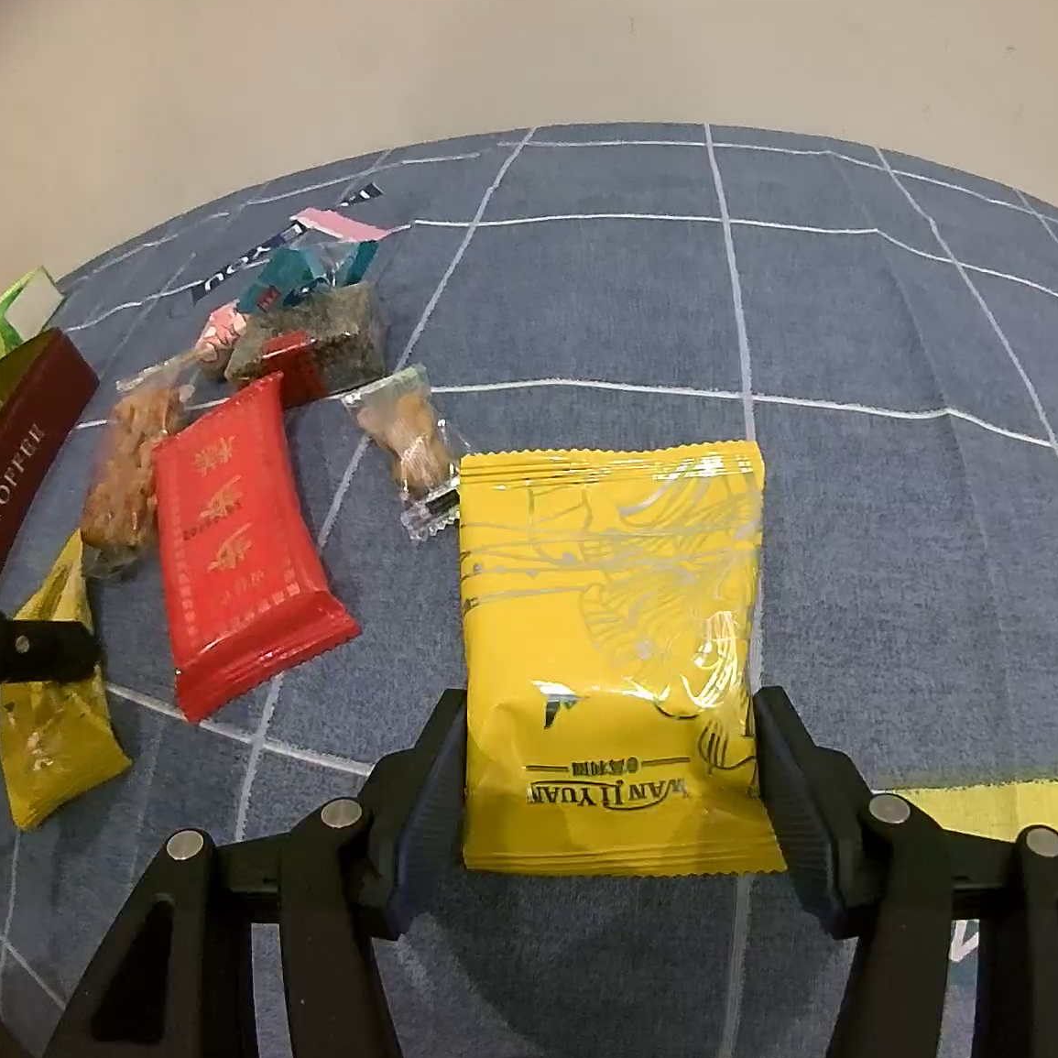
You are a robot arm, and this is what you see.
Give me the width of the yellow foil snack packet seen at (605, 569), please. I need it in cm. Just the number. 5.6
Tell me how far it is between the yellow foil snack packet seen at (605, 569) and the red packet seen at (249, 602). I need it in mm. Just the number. 99
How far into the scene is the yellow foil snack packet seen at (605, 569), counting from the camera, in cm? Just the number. 11.9
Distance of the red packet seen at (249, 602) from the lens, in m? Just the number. 0.132
